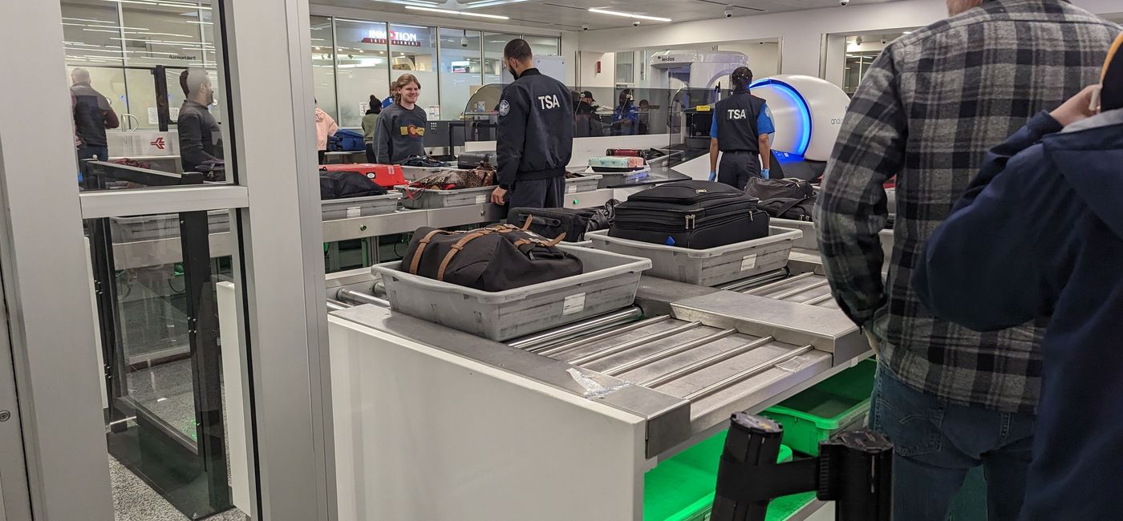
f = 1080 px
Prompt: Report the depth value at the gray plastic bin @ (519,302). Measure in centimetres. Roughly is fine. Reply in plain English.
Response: The gray plastic bin @ (519,302) is at a depth of 278 centimetres.

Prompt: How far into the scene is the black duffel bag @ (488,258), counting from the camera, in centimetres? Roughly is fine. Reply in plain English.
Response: Along the camera's viewing axis, the black duffel bag @ (488,258) is 277 centimetres out.

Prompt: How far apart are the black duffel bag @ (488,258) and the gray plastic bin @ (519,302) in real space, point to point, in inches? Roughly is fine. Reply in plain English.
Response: The estimated distance from the gray plastic bin @ (519,302) to the black duffel bag @ (488,258) is 5 inches.

